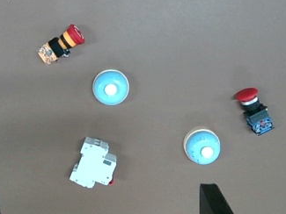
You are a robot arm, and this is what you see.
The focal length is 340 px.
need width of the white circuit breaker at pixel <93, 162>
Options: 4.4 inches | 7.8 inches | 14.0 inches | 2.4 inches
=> 2.4 inches
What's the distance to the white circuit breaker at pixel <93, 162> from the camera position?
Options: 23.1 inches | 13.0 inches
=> 23.1 inches
